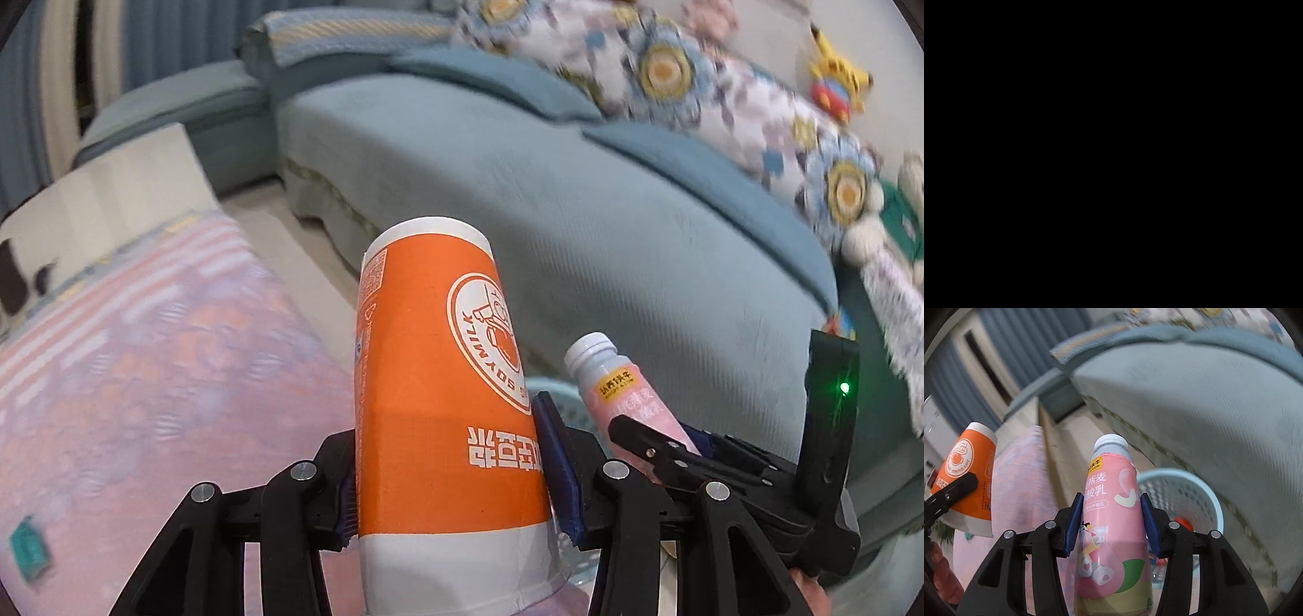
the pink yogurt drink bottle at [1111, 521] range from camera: 8 centimeters.
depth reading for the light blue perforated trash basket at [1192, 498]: 33 centimeters.
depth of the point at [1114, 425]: 80 centimeters.
